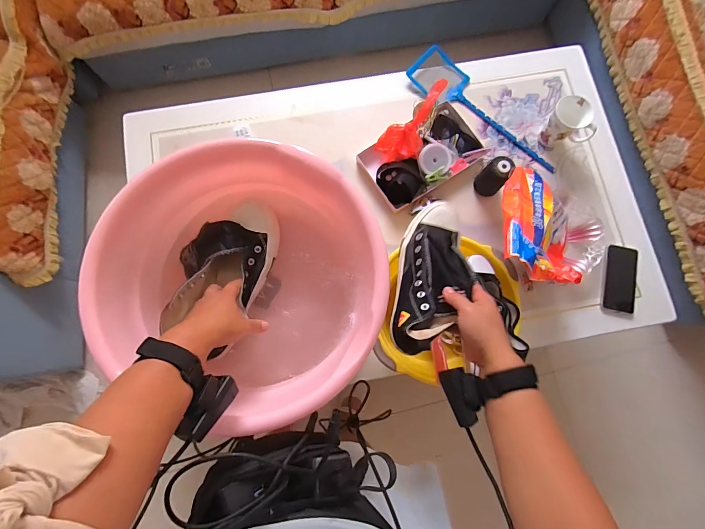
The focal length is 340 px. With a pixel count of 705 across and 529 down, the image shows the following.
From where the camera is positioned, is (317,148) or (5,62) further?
(5,62)

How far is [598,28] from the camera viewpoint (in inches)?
48.78

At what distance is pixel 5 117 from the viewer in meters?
1.036

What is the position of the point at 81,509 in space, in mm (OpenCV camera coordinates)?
(-177, 160, 225)

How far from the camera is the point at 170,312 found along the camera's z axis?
0.470 meters

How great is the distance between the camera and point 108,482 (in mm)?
244

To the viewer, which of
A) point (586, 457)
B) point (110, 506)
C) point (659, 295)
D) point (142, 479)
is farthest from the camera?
point (586, 457)

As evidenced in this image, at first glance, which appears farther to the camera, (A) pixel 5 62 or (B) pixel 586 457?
(B) pixel 586 457

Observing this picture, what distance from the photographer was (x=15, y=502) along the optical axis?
19.5cm

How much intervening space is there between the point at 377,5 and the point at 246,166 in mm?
1193

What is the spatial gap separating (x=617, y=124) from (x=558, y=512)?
53.97 inches

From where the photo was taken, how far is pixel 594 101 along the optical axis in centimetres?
91.7

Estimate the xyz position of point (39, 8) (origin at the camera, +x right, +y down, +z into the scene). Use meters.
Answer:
(-0.997, -0.817, 1.096)

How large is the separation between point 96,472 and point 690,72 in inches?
62.62

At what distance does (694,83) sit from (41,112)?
2051mm

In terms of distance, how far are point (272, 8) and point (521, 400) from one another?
1.322 meters

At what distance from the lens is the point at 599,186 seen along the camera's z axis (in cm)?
89.5

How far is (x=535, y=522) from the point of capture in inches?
13.68

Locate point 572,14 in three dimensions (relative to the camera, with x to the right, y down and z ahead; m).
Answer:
(0.853, -0.972, 1.336)

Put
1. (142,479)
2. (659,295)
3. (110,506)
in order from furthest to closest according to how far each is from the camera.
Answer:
(659,295) > (142,479) > (110,506)

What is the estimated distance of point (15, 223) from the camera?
3.329ft

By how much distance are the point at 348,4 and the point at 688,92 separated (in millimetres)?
1118

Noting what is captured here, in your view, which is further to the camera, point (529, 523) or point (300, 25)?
point (300, 25)
